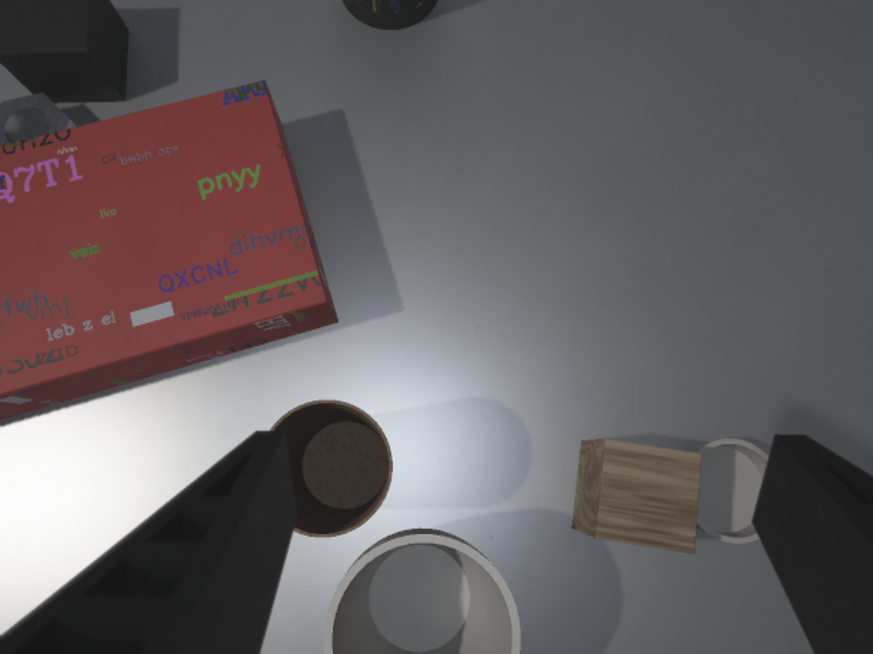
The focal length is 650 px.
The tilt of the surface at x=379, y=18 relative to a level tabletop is 90 degrees.
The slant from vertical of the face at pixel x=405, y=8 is 1 degree.
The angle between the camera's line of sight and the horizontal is 78 degrees.
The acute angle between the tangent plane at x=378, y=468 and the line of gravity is 89 degrees.
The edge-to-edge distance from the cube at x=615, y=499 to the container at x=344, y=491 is 10 centimeters.
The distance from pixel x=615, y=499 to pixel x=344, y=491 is 13 centimeters.
